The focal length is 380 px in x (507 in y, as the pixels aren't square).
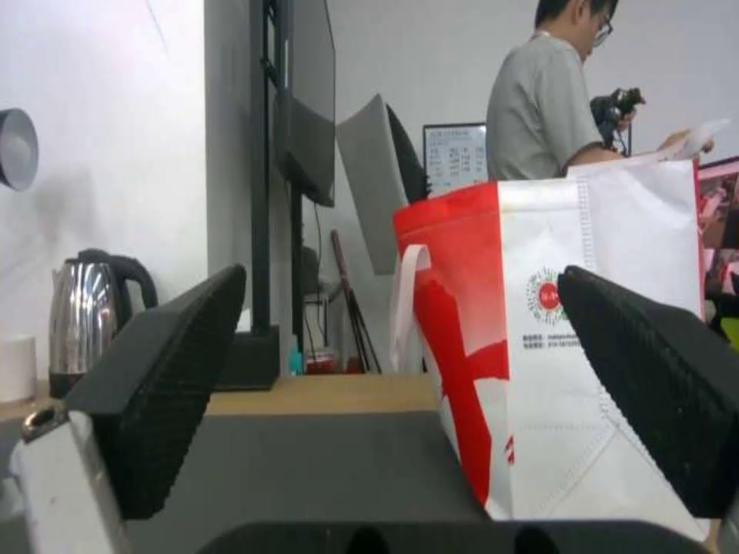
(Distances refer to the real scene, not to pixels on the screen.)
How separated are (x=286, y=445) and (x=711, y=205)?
1434 millimetres

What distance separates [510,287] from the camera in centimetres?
37.6

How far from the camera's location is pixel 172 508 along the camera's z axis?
426mm

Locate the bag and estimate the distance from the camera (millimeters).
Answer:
[469, 308], 398 millimeters

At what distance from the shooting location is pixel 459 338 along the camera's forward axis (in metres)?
0.41

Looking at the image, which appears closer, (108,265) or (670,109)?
(108,265)

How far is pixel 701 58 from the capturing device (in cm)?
271.6

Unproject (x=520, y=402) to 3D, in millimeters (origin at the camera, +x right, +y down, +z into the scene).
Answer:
(145, 92, 368)

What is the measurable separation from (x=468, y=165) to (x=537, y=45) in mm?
1683

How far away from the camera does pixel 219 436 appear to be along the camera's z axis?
0.60 metres

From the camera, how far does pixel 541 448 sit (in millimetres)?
365

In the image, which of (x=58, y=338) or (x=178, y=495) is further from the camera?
(x=58, y=338)

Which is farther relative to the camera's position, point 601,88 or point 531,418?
point 601,88

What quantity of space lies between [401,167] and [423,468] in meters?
1.41

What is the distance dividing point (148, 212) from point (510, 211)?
0.86 meters

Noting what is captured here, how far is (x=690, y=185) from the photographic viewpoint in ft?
1.12

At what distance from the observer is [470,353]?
0.40m

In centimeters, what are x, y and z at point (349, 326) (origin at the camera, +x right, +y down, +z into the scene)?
(-21.6, 29.9, 311.0)
